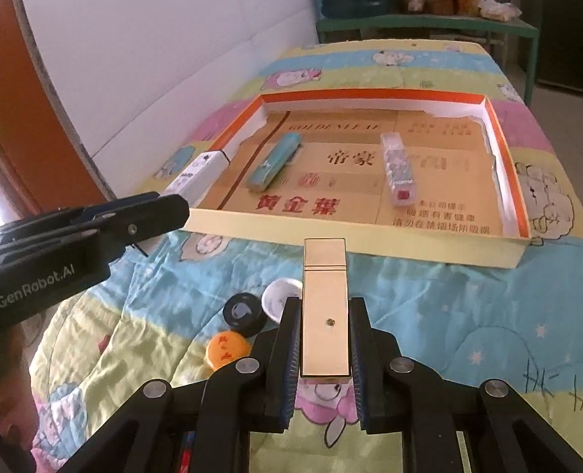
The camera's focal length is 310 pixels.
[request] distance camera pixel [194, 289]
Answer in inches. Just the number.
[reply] 9.3
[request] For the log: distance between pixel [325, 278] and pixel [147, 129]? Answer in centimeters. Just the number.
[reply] 37.0
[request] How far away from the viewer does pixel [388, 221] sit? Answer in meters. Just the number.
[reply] 0.232
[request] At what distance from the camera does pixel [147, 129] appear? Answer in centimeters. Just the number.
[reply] 37.5
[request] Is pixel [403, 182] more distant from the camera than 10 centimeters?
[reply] yes
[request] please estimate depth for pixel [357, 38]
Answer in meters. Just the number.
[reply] 1.400
